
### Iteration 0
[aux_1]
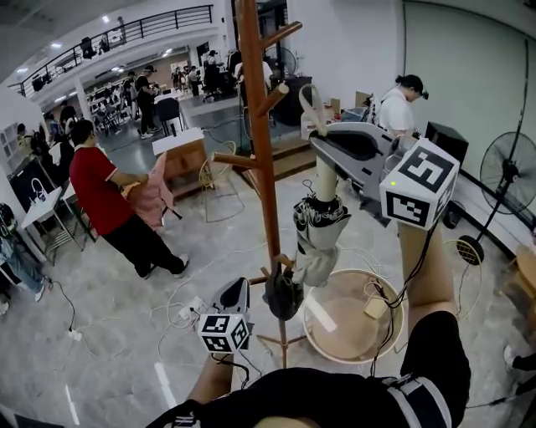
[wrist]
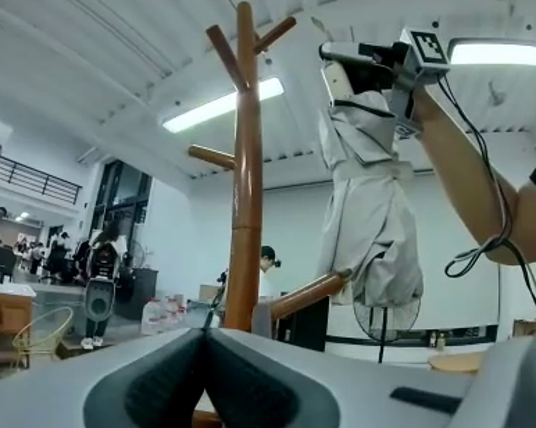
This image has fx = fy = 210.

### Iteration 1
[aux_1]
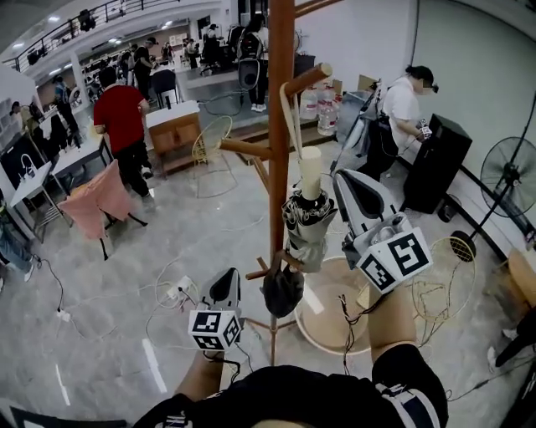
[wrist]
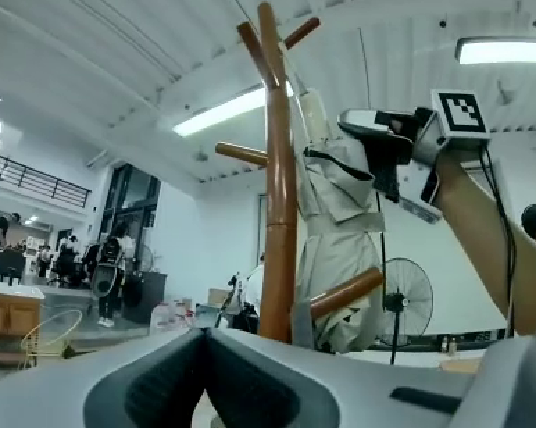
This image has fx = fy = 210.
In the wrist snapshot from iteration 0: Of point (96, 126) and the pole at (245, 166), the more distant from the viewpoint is point (96, 126).
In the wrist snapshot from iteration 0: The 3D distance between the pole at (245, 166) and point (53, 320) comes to 12.6 ft.
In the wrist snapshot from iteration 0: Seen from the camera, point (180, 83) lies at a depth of 6.3 ft.
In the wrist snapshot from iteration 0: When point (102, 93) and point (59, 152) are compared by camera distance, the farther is point (59, 152).
